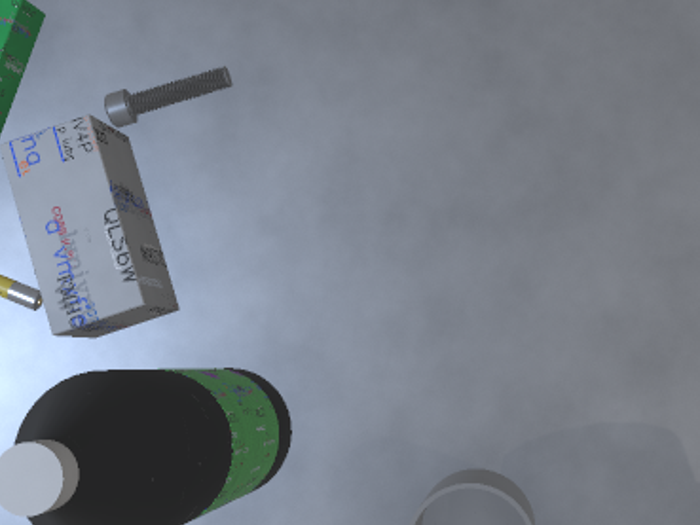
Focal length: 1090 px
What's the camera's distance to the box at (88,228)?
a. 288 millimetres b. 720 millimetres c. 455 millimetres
b.
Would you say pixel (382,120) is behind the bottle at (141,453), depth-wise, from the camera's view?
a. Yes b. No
a.
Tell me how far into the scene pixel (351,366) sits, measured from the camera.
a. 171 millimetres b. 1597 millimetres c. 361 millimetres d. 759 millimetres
d.
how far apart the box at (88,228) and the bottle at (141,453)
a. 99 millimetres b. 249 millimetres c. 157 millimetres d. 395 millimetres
b.
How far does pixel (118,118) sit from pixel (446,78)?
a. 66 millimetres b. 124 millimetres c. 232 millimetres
c.
